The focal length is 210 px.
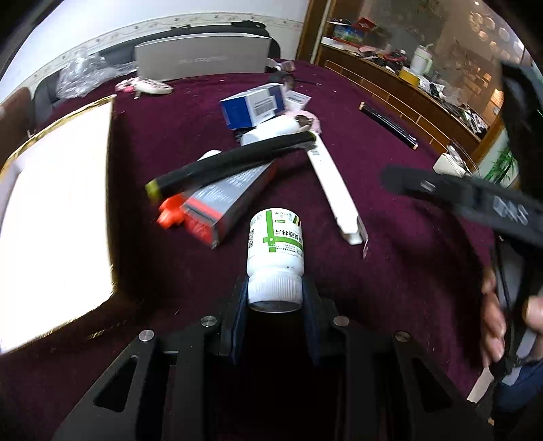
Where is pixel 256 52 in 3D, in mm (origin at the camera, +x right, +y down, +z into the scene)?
(-35, -397, 340)

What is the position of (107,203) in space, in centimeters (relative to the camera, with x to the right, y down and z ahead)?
(-10.2, -1.6, 9.8)

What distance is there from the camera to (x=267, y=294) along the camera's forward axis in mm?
101

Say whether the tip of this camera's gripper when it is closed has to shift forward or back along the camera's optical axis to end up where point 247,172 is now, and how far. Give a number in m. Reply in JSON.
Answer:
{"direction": "forward", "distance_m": 0.020}

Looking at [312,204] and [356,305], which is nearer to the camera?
[356,305]

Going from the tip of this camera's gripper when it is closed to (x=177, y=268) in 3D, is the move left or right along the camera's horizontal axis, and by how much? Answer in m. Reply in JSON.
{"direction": "left", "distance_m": 0.064}

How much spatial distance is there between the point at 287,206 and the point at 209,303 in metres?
0.100

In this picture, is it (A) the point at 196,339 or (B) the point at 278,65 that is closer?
(A) the point at 196,339

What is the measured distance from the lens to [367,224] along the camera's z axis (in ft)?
0.591

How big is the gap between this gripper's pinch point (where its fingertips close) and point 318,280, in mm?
35

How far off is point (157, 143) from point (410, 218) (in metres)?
0.302

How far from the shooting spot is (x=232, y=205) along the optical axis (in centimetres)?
13.3

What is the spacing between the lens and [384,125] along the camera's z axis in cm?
34.2

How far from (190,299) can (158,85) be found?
365 mm

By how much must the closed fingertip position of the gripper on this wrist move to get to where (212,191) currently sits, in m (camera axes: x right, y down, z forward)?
(-0.040, -0.060, 0.003)

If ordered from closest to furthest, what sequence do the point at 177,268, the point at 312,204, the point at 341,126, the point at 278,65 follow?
the point at 177,268 < the point at 312,204 < the point at 341,126 < the point at 278,65

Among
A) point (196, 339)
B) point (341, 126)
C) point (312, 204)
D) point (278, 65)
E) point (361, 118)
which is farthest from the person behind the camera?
point (278, 65)

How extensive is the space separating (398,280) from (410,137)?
1.107ft

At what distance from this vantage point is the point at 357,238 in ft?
0.528

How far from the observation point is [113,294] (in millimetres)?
73

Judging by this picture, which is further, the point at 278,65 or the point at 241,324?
the point at 278,65

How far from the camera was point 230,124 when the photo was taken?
0.198m

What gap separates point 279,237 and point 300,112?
19.6 centimetres

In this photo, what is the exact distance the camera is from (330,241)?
0.162 meters

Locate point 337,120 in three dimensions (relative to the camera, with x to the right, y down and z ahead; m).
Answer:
(0.111, -0.184, 0.304)

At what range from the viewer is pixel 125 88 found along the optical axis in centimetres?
27.8

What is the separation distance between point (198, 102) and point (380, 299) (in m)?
0.345
